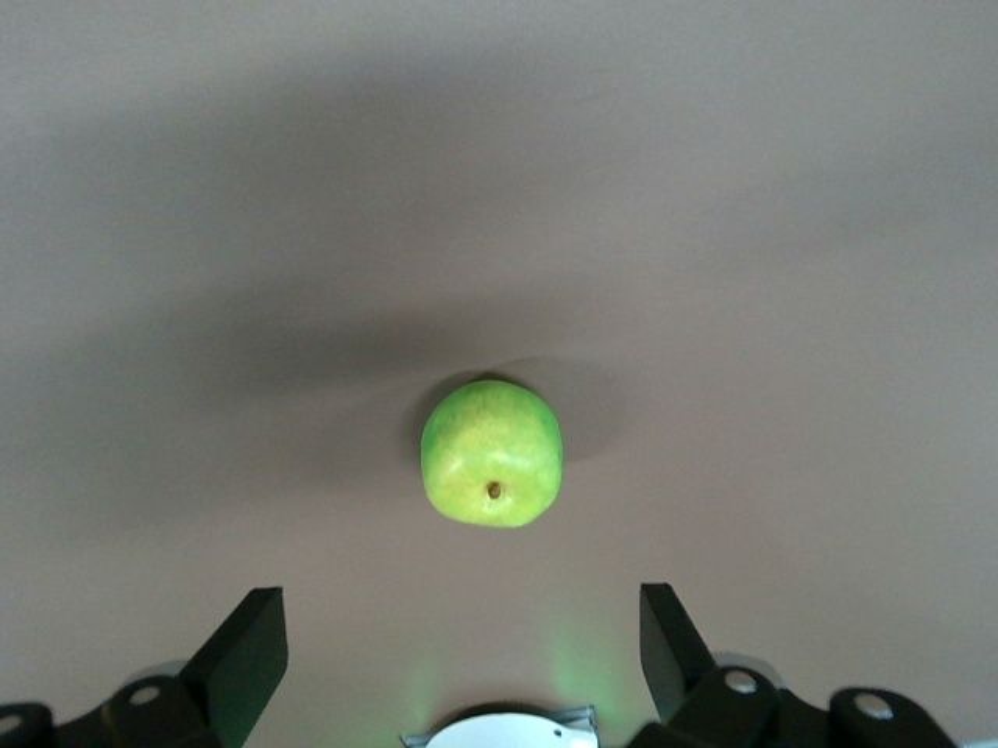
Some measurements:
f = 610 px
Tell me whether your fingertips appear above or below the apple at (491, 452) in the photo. Below
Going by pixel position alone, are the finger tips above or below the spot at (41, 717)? Above
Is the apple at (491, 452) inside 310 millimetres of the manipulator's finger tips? Yes
